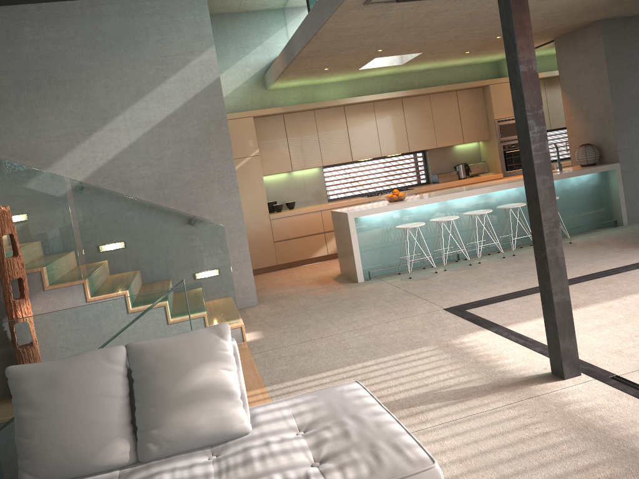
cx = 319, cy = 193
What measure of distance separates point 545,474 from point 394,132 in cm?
739

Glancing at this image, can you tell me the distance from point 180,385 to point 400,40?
5.64m

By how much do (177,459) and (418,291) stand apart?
408cm

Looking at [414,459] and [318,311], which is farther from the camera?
[318,311]

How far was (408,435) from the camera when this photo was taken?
2203 millimetres

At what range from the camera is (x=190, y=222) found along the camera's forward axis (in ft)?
16.9

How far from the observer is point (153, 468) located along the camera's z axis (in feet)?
7.49

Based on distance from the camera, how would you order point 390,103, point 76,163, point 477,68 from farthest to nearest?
1. point 477,68
2. point 390,103
3. point 76,163

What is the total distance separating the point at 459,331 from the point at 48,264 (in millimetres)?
3601

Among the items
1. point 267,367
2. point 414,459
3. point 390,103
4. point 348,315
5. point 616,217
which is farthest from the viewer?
point 390,103

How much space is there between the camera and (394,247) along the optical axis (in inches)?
285

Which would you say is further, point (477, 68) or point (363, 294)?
point (477, 68)

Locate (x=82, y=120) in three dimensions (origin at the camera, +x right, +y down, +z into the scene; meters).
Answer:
(-2.66, -0.82, 6.17)

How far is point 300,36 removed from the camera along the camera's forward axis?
6526mm

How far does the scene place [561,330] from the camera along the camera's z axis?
11.0ft

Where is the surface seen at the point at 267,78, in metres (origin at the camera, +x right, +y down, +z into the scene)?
(-0.86, -1.89, 9.09)

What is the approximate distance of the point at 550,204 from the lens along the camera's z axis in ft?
10.9

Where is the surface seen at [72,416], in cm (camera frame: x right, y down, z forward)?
(-102, 92, 227)

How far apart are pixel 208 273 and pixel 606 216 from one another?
596 cm

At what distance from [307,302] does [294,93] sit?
4.31 meters

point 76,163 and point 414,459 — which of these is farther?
point 76,163

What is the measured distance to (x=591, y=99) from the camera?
821 centimetres

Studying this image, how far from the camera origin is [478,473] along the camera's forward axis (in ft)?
8.35
